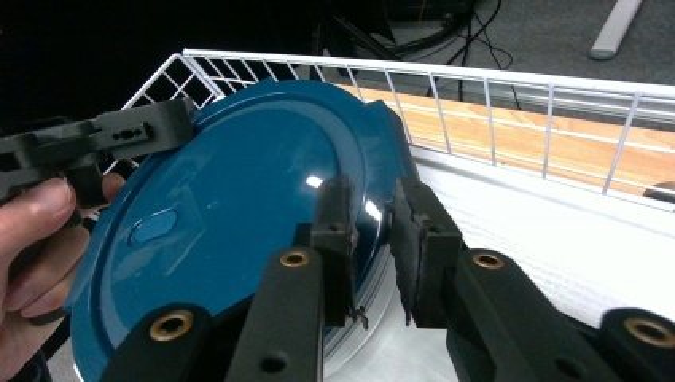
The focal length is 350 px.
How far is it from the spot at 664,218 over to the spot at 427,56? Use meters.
1.366 m

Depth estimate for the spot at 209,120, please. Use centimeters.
18.1 cm

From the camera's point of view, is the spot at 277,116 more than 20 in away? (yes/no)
No

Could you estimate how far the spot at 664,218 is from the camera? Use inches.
11.9 in

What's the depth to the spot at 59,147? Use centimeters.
14.9 cm

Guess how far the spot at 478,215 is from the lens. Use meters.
0.364 m

